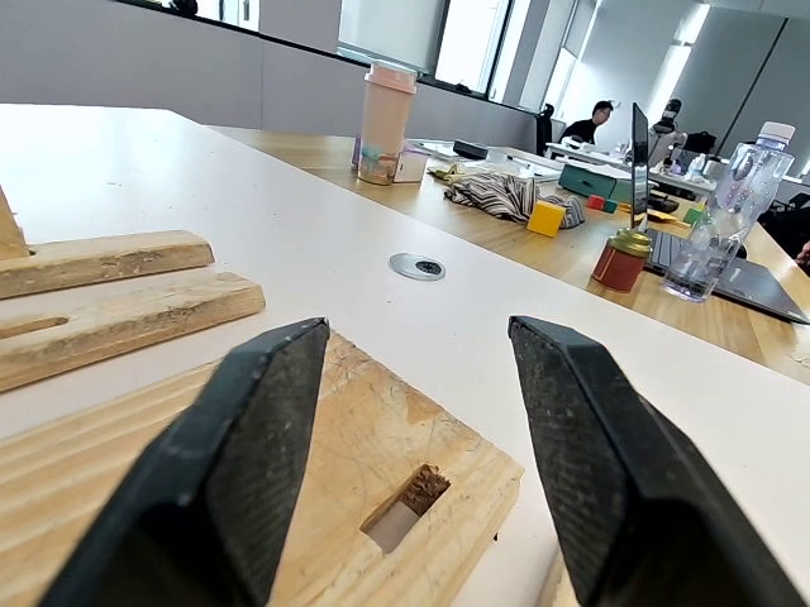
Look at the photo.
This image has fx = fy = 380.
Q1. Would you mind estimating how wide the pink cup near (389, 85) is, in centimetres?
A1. roughly 7.2 cm

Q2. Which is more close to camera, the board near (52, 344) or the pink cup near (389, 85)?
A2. I'd say the board.

